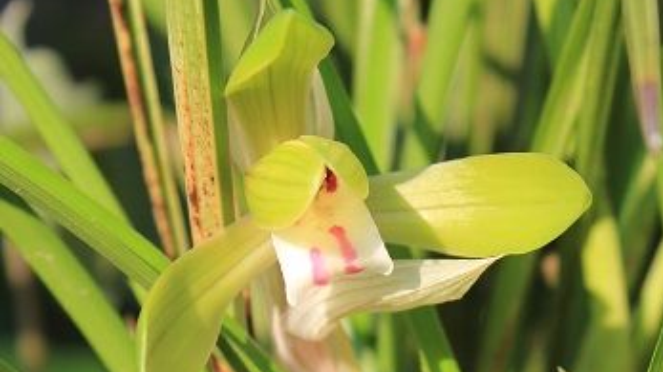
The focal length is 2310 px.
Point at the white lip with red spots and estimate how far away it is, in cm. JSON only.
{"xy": [329, 243], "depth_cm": 26.1}
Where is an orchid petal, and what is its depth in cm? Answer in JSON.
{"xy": [480, 205], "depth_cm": 26.8}
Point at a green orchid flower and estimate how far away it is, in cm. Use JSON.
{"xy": [341, 218], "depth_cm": 26.3}
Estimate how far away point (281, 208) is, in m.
0.261
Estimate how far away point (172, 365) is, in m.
0.256
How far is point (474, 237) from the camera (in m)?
0.268
